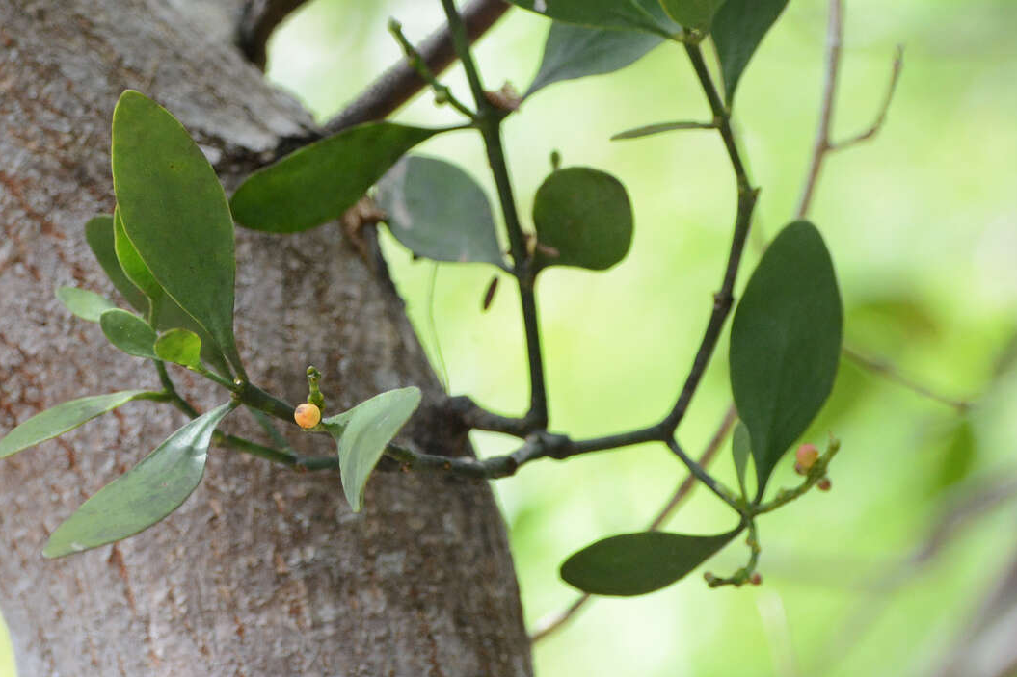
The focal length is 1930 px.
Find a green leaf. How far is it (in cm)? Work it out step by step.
Position in the image: (785, 345)
Endpoints: (762, 498), (803, 222)
Apparent size = √((803 − 762)² + (498 − 222)²) = 279 px
Actual size ≈ 4.1 cm
Distance = focal length × actual size / apparent size = 1930 × 4.1 / 279 = 28.4 cm
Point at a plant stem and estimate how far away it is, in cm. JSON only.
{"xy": [507, 200], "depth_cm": 28.7}
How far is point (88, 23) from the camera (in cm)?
30.9
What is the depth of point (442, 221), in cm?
32.0
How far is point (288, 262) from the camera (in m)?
0.305
